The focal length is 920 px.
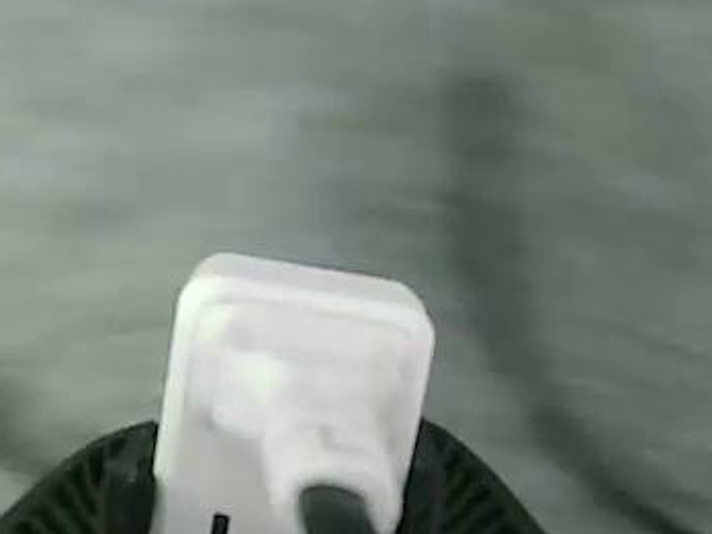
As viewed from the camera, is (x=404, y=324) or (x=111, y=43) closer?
(x=404, y=324)

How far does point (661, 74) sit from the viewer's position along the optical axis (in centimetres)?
19.1

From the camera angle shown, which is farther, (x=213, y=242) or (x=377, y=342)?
(x=213, y=242)

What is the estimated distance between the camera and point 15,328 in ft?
0.613

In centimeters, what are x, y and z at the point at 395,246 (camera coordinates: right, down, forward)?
(0.8, -0.4, 19.0)

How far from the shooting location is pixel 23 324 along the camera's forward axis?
0.187 meters

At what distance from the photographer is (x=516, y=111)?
19.0 cm

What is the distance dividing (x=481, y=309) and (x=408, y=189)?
0.095 ft

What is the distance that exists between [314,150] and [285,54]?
0.020m

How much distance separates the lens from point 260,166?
0.188 m

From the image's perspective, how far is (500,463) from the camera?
191 mm

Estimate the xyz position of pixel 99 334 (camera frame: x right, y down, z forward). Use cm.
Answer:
(-5.3, 1.4, 18.8)

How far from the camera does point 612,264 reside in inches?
7.54

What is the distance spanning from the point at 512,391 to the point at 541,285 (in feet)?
0.074

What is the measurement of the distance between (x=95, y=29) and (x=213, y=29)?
0.94 inches

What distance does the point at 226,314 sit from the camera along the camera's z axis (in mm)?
114

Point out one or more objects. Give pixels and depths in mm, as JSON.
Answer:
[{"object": "white rectangular plastic outlet block", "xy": [269, 359], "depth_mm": 115}]
